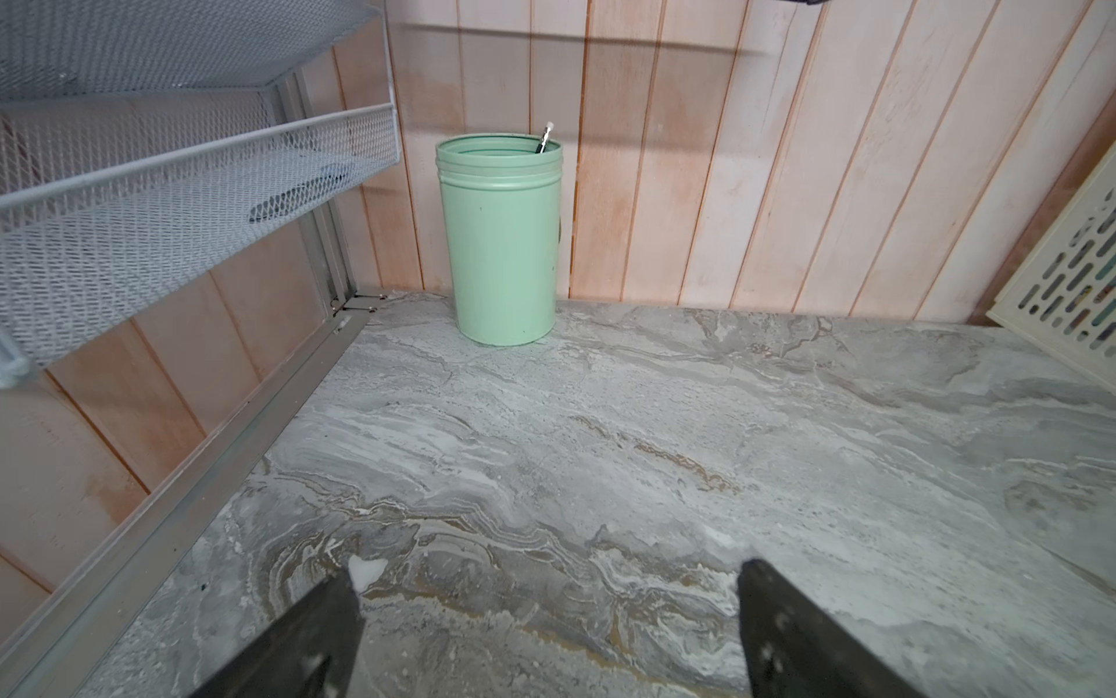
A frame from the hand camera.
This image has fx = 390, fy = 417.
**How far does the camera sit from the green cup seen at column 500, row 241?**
The camera is 32.8 centimetres from the green cup seen at column 500, row 241.

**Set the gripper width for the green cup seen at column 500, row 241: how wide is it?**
About 9.9 centimetres.

